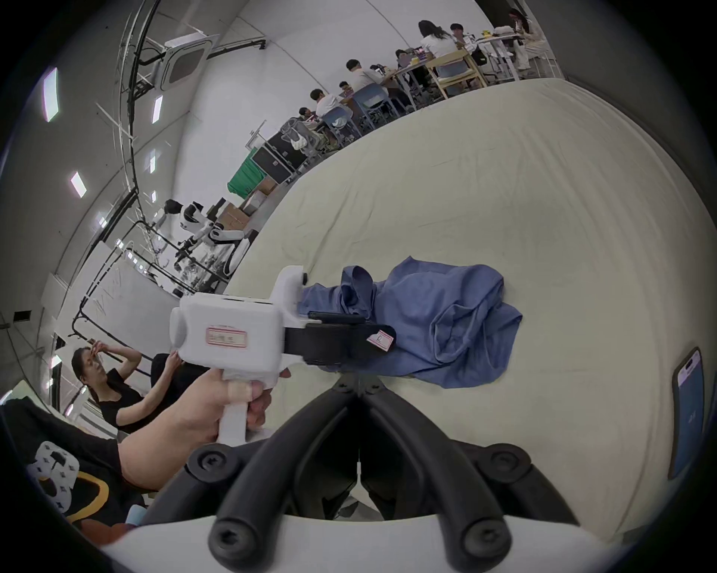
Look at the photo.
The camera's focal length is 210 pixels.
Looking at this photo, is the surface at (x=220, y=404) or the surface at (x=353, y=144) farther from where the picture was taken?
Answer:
the surface at (x=353, y=144)
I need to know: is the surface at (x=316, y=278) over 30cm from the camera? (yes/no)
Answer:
yes
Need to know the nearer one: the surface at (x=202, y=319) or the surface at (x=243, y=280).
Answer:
the surface at (x=202, y=319)
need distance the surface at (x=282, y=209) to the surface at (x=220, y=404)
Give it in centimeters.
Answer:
129.0cm
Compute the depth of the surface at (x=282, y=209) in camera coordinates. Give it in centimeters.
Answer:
124.9cm
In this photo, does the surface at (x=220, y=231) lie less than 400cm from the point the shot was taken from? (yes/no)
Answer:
yes
